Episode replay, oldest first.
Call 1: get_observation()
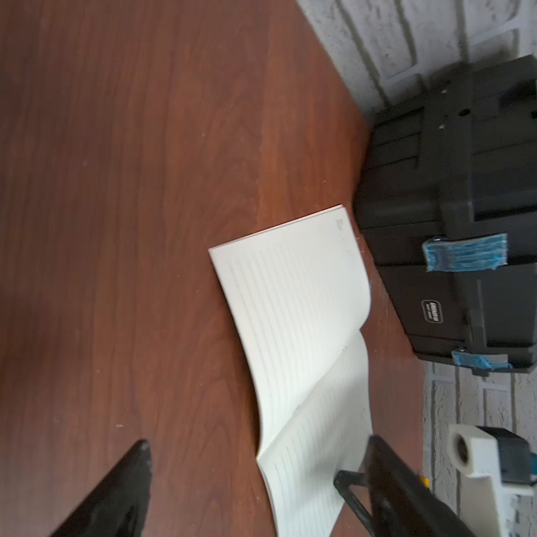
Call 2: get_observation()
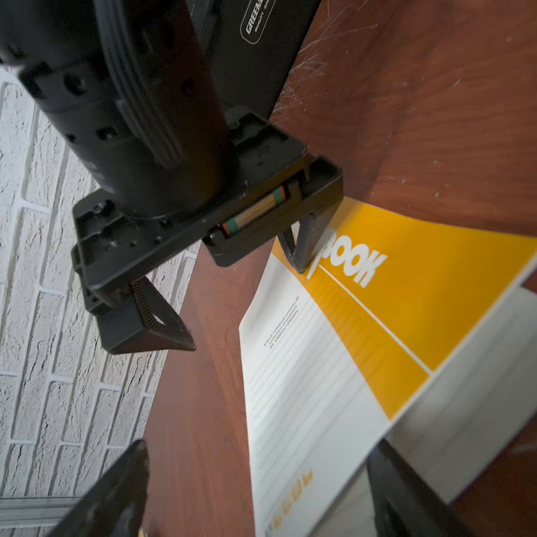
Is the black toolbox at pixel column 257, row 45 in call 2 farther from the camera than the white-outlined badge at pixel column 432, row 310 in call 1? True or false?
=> false
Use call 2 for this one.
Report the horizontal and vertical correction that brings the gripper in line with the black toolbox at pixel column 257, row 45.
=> 0.003 m to the left; 0.145 m up
